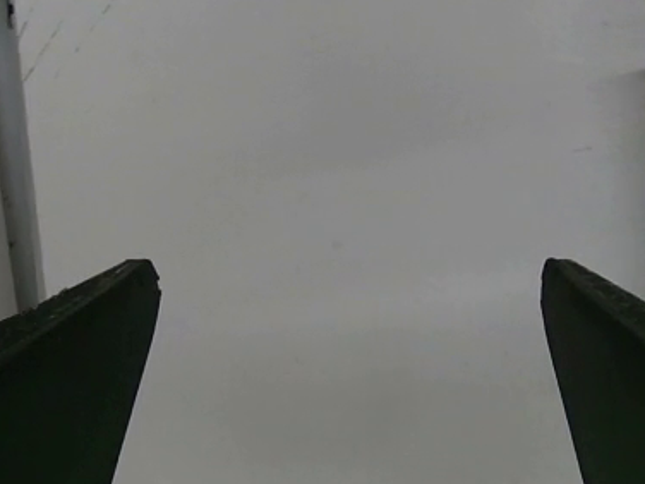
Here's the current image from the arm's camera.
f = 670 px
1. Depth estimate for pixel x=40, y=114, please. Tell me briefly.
20.6 inches, roughly.
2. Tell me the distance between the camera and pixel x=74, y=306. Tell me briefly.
Estimated at 4.6 inches.
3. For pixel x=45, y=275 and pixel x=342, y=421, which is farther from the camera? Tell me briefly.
Looks like pixel x=45, y=275.
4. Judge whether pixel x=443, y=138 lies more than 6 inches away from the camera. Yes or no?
Yes.
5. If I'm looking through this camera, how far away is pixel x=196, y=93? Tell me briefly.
17.8 inches or so.
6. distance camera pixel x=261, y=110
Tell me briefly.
About 16.8 inches.
